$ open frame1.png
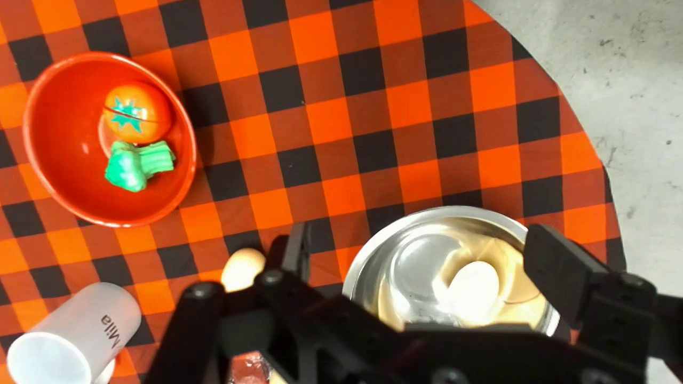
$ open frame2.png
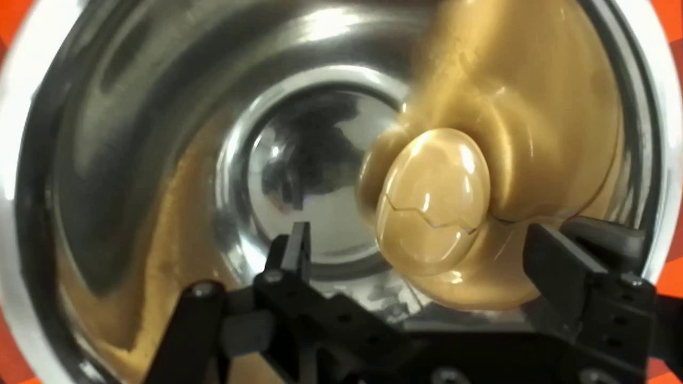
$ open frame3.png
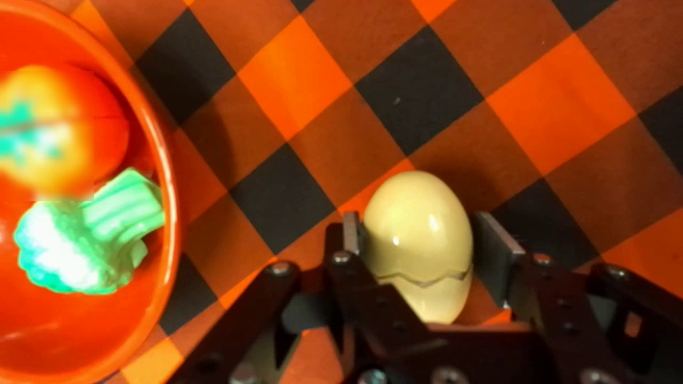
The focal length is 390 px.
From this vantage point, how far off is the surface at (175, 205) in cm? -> 14.2
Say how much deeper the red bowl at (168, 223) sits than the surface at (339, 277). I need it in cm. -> 2.9
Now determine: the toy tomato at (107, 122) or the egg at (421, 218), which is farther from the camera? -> toy tomato
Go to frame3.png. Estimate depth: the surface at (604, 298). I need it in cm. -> 11.6
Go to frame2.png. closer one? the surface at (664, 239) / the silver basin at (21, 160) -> silver basin at (21, 160)
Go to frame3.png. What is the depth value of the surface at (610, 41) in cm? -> 15.3
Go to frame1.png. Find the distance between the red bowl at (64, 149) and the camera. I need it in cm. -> 39.4
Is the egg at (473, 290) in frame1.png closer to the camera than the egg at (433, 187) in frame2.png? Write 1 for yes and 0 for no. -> 0
